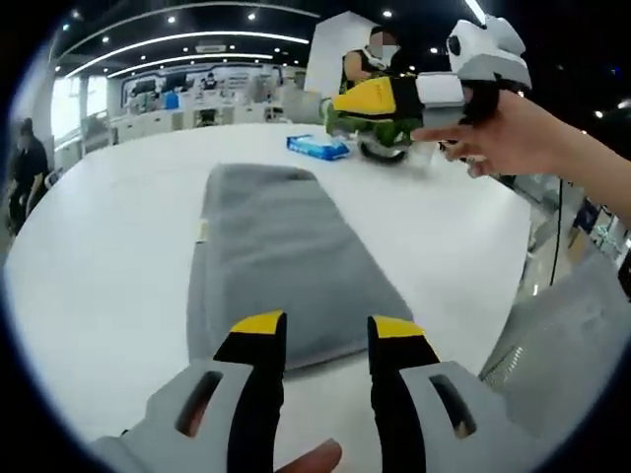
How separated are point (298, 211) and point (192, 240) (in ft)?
0.47

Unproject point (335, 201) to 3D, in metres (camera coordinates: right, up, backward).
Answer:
(0.019, 0.047, -0.353)

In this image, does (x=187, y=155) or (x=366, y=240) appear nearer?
(x=366, y=240)

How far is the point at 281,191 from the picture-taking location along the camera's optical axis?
0.30m

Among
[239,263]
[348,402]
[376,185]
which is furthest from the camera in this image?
[376,185]

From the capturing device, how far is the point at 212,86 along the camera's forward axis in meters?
4.00

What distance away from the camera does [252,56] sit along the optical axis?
155.37 inches

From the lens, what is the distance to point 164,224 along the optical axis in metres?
0.23

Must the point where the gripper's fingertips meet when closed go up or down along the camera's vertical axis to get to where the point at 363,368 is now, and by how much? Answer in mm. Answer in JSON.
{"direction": "down", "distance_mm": 59}

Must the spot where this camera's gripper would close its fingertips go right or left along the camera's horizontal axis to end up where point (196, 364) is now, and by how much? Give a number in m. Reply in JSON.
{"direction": "left", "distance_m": 0.046}

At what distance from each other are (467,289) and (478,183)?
0.82 metres

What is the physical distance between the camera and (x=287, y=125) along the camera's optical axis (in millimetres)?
951

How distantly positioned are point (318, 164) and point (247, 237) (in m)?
0.34

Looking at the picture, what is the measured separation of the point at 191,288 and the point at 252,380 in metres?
0.15

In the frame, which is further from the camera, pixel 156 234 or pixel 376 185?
pixel 376 185

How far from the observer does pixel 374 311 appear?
0.561 feet

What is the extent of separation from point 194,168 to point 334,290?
0.41 m

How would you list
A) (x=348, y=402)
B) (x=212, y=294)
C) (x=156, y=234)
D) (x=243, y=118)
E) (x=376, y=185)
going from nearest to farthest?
1. (x=348, y=402)
2. (x=212, y=294)
3. (x=156, y=234)
4. (x=376, y=185)
5. (x=243, y=118)

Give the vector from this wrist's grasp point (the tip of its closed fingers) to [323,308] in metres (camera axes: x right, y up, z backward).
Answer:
(0.002, -0.016, -0.043)

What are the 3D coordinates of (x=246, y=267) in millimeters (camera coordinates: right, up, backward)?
(-73, -36, -187)

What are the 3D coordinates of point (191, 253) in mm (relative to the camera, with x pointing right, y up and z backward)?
(-150, -28, -202)

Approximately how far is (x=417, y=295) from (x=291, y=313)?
140mm

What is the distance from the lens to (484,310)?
194 mm

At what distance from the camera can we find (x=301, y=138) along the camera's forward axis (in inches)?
23.29

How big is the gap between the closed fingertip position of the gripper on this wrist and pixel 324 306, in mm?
46

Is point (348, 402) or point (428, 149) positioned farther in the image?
point (428, 149)

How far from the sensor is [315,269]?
0.658 ft
